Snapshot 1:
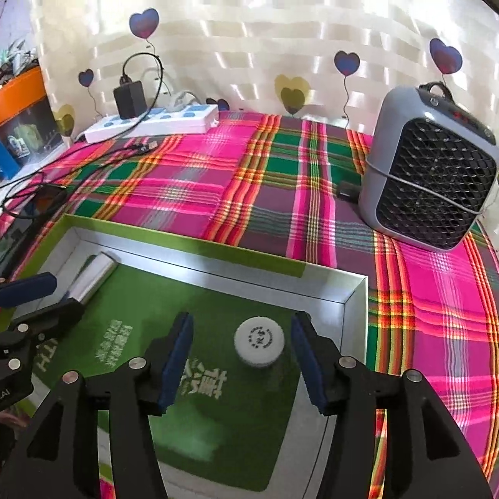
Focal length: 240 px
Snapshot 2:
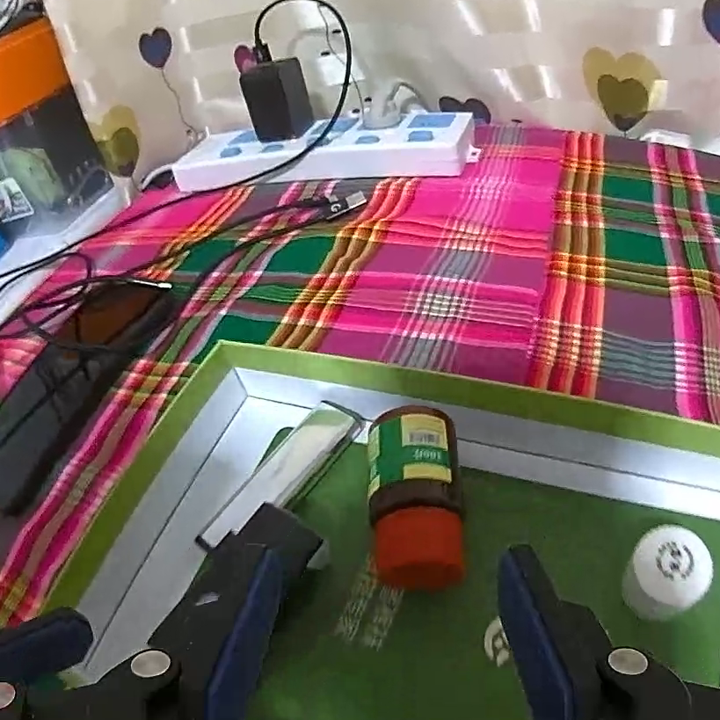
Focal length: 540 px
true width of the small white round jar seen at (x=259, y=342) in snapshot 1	2.7 cm.
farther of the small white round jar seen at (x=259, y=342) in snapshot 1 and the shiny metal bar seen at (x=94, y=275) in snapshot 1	The shiny metal bar.
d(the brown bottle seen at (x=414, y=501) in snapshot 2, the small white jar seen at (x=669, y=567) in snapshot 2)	8.1 cm.
